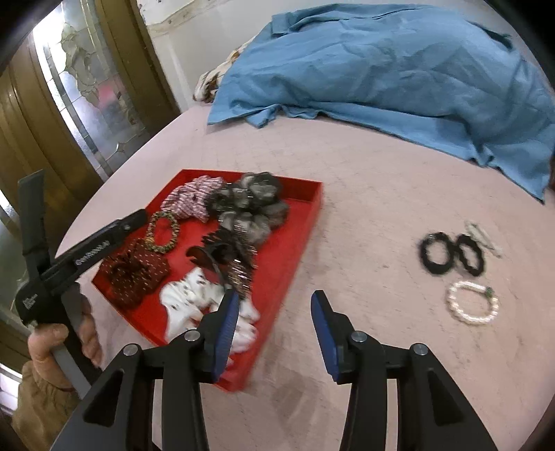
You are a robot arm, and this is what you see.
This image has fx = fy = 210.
Tell me whether the spot at pixel <216, 405> is closer to the camera than the spot at pixel <116, 168>. (Y/N) Y
Tell me whether the spot at pixel <168, 296> is closer to the camera than the spot at pixel <440, 255>. (Y/N) Y
Tell me whether the spot at pixel <134, 148> is closer to the camera than the spot at pixel <248, 377>. (Y/N) N
Give me the depth of the spot at pixel <267, 341>. [meters] A rough figure will do. 0.17
how far apart the spot at pixel <248, 377> and the spot at pixel <168, 296>
[meters] A rough figure will do. 0.10
What's the spatial distance between the spot at pixel <267, 341> and the spot at pixel <216, 405> in meters? A rough figure will do. 0.08
